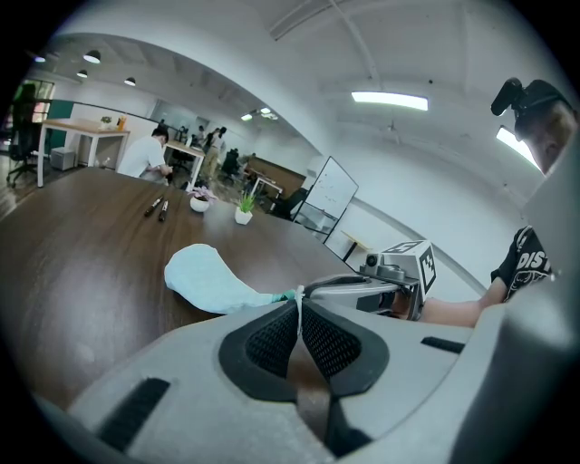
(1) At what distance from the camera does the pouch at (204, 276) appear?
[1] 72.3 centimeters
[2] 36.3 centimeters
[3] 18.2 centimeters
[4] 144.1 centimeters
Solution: [3] 18.2 centimeters
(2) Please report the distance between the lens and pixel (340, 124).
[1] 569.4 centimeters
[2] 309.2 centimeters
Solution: [2] 309.2 centimeters
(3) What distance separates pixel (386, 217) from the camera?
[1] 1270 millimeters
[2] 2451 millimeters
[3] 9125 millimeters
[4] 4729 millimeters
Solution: [2] 2451 millimeters
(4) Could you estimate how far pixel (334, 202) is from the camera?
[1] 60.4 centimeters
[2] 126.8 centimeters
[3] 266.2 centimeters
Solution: [3] 266.2 centimeters
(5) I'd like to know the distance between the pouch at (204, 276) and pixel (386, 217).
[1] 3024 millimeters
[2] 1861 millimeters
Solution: [1] 3024 millimeters
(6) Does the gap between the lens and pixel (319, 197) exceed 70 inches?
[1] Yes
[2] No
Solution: [1] Yes
